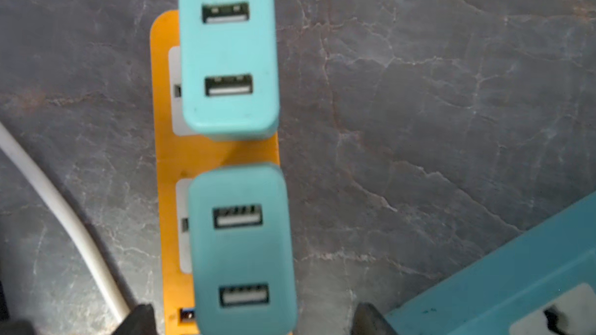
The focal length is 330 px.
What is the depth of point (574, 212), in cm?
14.6
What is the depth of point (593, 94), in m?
0.15
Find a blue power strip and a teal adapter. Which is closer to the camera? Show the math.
Blue power strip: pixel (455, 322), depth ≈ 12.6 cm
Teal adapter: pixel (239, 213), depth ≈ 8.4 cm
Comparison: 8.4 < 12.6
Closer to the camera: teal adapter
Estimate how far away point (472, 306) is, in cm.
12.9
